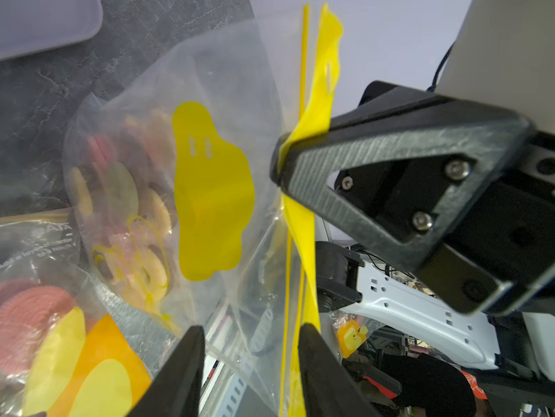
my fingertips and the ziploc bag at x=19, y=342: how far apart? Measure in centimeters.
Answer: Around 13.2 centimeters to the ziploc bag at x=19, y=342.
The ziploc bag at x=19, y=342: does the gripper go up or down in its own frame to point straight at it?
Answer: It's down.
